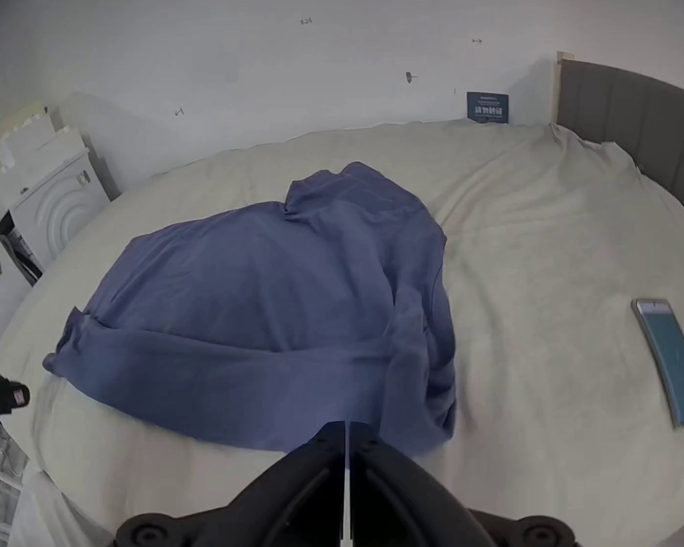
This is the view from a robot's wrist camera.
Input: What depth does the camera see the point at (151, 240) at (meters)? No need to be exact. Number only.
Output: 0.53
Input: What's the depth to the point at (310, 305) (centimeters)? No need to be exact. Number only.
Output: 30
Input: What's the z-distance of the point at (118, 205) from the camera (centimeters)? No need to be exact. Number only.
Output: 92
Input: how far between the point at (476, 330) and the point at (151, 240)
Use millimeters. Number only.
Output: 635
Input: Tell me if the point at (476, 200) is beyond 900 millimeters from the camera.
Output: no
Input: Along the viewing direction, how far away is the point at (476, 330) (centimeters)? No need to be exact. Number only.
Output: 24
